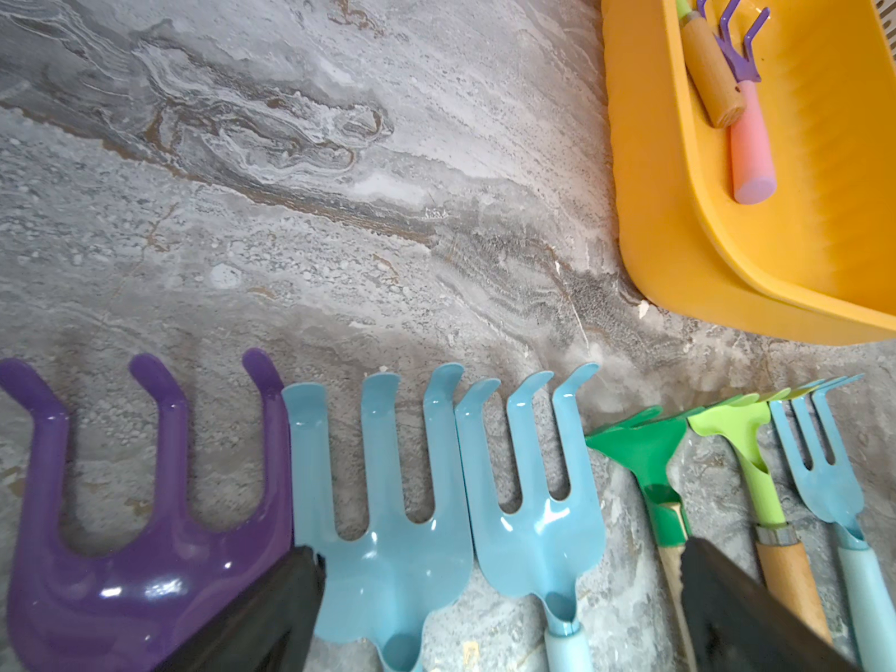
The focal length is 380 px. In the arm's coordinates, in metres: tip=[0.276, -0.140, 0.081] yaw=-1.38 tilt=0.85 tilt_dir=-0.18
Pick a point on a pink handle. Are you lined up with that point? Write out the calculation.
Pink handle: pixel (752, 157)
Going straight down, the gripper lands at: (439, 524)
Offset right in the picture ≈ 0.211 m
Offset up in the picture ≈ 0.218 m
Picture right, in the arm's axes = (cos(yaw), sin(yaw)) = (cos(-1.38), sin(-1.38)) = (0.190, -0.982)
Picture up, in the arm's axes = (-sin(yaw), cos(yaw)) = (0.982, 0.190)
Move = offset right × picture right + offset up × picture up = 0.211 × (0.190, -0.982) + 0.218 × (0.982, 0.190) = (0.254, -0.166) m
Target = tip + move = (0.276, -0.140) + (0.254, -0.166) = (0.530, -0.306) m
Distance to move = √(0.254² + (-0.166)²) = 0.303 m
Lined up (within 0.02 m)? 0.303 ≥ 0.02, so no
